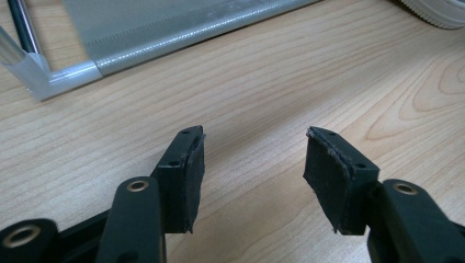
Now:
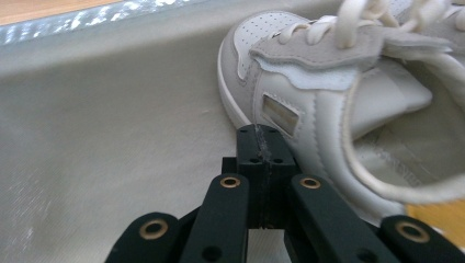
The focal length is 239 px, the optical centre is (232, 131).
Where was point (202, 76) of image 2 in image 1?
out of view
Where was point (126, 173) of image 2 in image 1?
out of view
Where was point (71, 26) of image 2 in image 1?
out of view
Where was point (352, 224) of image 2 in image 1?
on the gripper
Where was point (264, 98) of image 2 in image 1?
out of view
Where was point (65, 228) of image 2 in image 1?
out of view
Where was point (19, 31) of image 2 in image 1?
out of view
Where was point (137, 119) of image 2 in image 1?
out of view
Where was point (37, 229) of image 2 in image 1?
out of view
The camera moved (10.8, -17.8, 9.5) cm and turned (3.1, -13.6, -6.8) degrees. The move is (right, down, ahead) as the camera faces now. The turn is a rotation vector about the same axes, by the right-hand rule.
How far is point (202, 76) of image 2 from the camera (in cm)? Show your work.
Same point in image 1: out of view, so can't triangulate
Estimated depth ~ 15.8 cm
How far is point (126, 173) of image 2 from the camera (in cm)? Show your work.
Same point in image 1: out of view, so can't triangulate
Estimated depth ~ 12.7 cm
